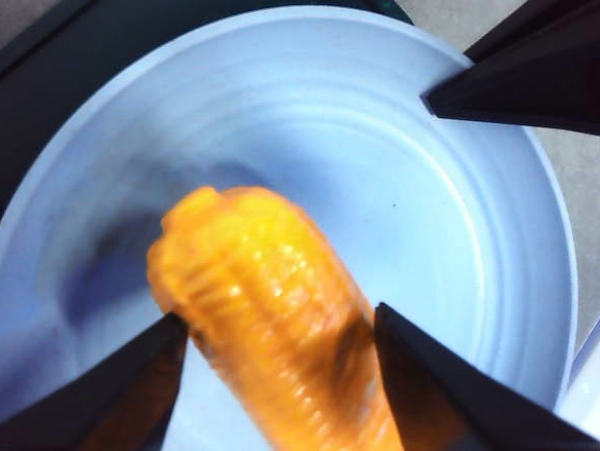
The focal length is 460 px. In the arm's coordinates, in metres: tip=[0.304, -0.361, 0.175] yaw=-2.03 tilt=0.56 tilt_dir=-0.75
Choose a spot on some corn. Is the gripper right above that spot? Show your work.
Corn: pixel (266, 309)
Where the gripper would land: (286, 318)
Gap right in the picture: about -0.007 m
Gap up in the picture: about 0.003 m
Picture right, in the arm's axes = (cos(yaw), sin(yaw)) = (cos(-2.03), sin(-2.03)) = (-0.443, -0.896)
Picture up, in the arm's axes = (-sin(yaw), cos(yaw)) = (0.896, -0.443)
Move = gap right * picture right + gap up * picture up = -0.007 * (-0.443, -0.896) + 0.003 * (0.896, -0.443) = (0.006, 0.005) m
Target = tip + move = (0.304, -0.361) + (0.006, 0.005) = (0.310, -0.356) m
Distance to move = sqrt(0.006^2 + 0.005^2) = 0.008 m
Lined up (within 0.02 m)? 0.008 < 0.02, so yes
